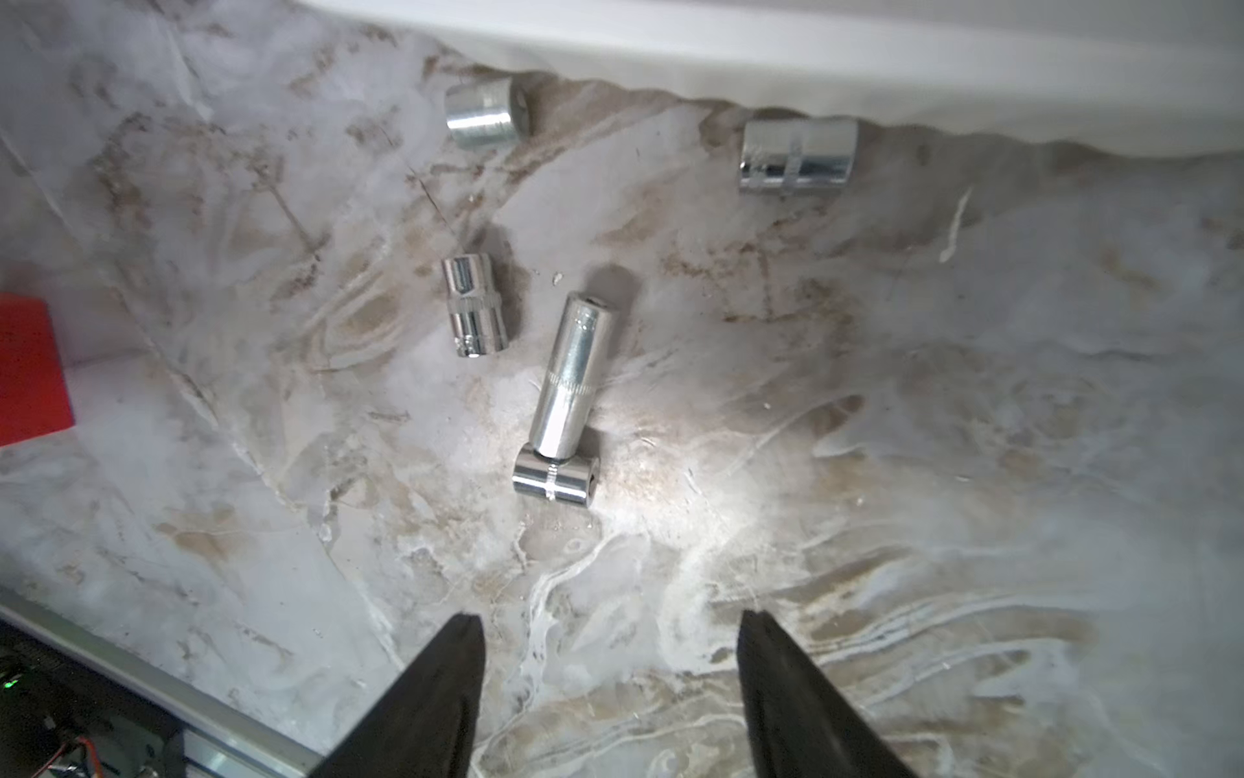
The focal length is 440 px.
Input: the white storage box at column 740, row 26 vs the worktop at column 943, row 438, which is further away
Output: The worktop.
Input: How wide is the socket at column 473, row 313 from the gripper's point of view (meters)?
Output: 0.016 m.
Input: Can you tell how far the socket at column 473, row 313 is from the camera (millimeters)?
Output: 134 mm.
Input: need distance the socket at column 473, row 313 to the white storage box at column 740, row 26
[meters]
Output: 0.099 m.
